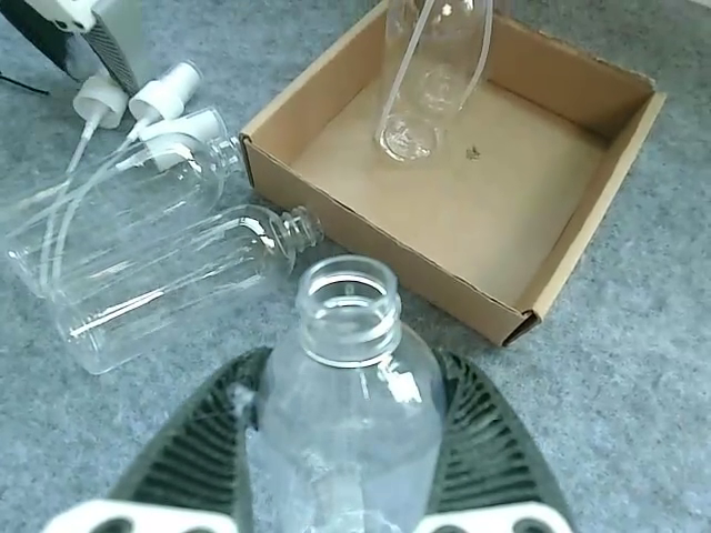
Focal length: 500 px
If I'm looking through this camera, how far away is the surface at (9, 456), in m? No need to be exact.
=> 0.19
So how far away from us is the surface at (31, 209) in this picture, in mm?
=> 246
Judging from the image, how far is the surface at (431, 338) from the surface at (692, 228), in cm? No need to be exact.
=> 16
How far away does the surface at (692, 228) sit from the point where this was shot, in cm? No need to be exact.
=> 27
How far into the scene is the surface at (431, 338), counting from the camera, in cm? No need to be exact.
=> 23
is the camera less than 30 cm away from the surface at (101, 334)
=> Yes.
